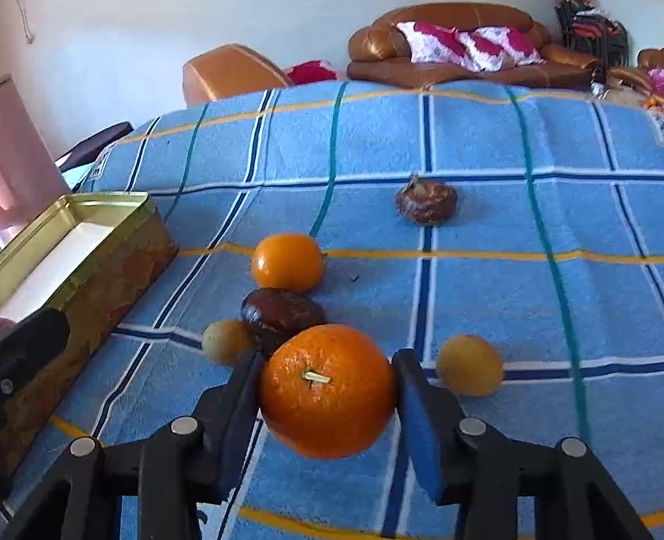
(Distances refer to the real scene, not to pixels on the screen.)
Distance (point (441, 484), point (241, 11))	2.59 m.
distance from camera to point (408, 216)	0.23 m.
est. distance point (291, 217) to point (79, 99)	2.46 m.
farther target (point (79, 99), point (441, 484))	Point (79, 99).
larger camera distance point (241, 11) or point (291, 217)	Point (241, 11).
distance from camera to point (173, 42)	1.80 m.
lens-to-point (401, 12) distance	2.08 m.
